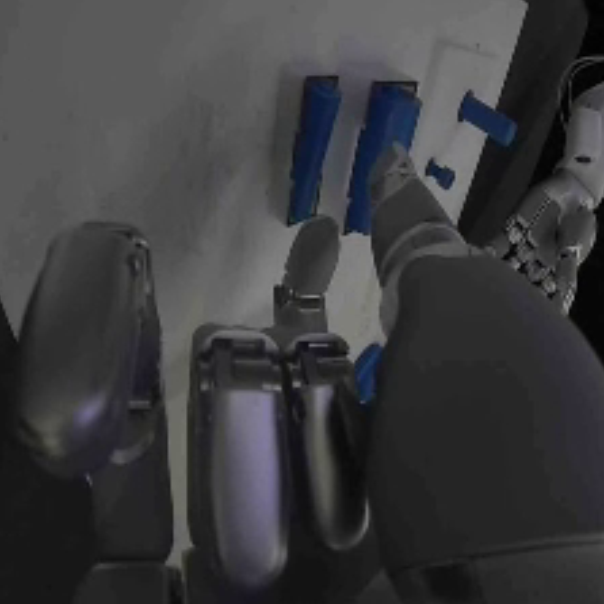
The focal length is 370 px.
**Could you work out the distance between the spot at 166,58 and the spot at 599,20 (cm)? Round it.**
Approximately 139 cm.

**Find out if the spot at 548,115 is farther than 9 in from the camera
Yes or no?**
Yes.

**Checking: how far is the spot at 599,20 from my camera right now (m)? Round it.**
Approximately 0.79 m.

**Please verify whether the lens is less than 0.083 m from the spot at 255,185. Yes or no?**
No.

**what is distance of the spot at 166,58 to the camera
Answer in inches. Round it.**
Approximately 4 in.

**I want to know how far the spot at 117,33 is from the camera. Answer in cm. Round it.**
Approximately 9 cm.

